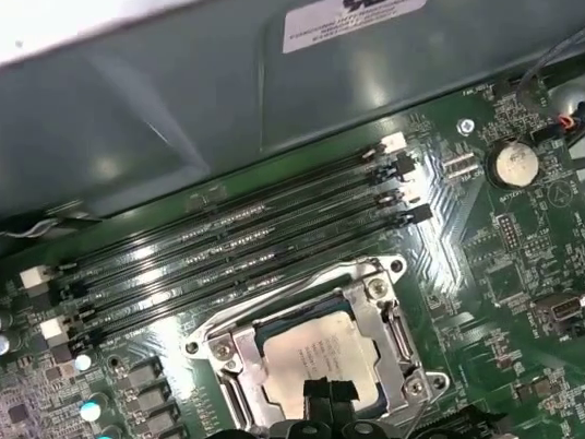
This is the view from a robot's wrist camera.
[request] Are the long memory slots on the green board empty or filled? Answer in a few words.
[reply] They are empty
[request] Need to know the nearer one: the point at column 262, row 244 or the case wall seen at column 172, row 118. Tell me briefly.
[reply] That's the case wall seen at column 172, row 118.
[request] How far apart, point to point, are the cpu seen at column 309, row 353 and the case wall seen at column 172, row 118? Tell me briefly.
[reply] Around 11.8 centimeters, point to point.
[request] How long would a straight line from the point at column 520, row 292 to the point at column 262, row 244 be? Tell me briefly.
[reply] approx 12.1 centimeters
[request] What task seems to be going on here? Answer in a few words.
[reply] Working on a computer motherboard
[request] How far is the cpu seen at column 309, row 353 from where the picture was taken? Answer in a sentence.
[reply] The camera is 18.0 centimeters from the cpu seen at column 309, row 353.
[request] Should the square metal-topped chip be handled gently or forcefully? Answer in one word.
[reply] Gently
